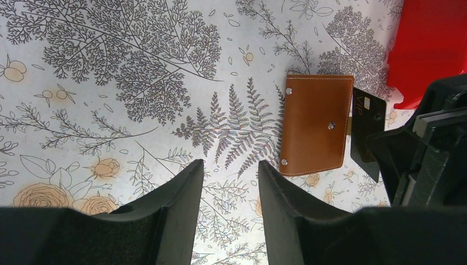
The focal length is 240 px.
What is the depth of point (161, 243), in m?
0.064
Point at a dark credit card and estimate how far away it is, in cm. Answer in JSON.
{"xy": [368, 106], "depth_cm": 22.1}
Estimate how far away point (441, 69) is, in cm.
22.1
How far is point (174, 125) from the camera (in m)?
0.213
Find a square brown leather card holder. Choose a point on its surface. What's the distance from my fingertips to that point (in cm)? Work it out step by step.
Where the fingertips would meet: at (231, 165), depth ≈ 14.9 cm
Square brown leather card holder: at (318, 94), depth ≈ 23.7 cm
Forward = object depth - fingertip depth = 23.7 - 14.9 = 8.8 cm
Right of the fingertips ≈ 8.6 cm
Down from the fingertips ≈ -6.0 cm
Straight-line distance = √(forward² + right² + down²) = √(8.8² + 8.6² + (-6.0)²) = 13.7 cm
